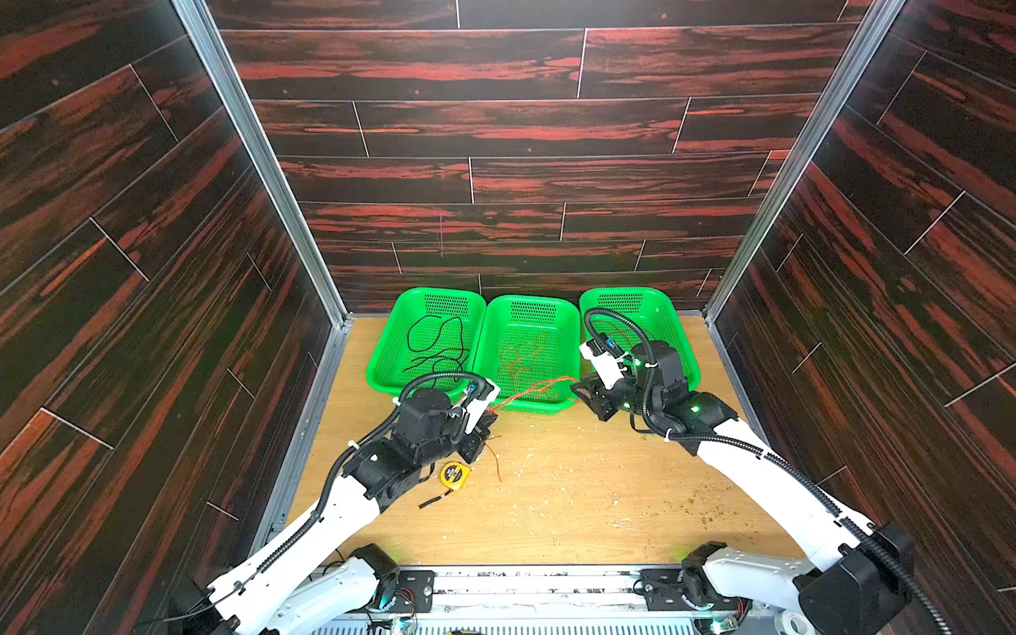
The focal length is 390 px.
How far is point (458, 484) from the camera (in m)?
0.878
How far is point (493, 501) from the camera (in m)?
0.871
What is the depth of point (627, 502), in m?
0.864
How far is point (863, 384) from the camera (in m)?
0.721
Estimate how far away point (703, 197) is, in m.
0.939
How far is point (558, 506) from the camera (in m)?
0.861
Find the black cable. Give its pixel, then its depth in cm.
(436, 355), 112.0 cm
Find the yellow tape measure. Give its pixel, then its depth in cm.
(454, 475), 88.5 cm
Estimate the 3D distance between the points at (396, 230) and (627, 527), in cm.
89.8
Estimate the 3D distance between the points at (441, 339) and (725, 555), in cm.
84.6
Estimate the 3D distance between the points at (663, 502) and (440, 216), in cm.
85.7
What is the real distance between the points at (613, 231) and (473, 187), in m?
0.378
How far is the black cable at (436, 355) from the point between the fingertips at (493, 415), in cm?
43.1
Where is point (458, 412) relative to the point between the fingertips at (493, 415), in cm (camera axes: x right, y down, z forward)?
-5.8, -1.8, -8.0
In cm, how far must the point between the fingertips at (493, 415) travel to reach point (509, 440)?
24.0
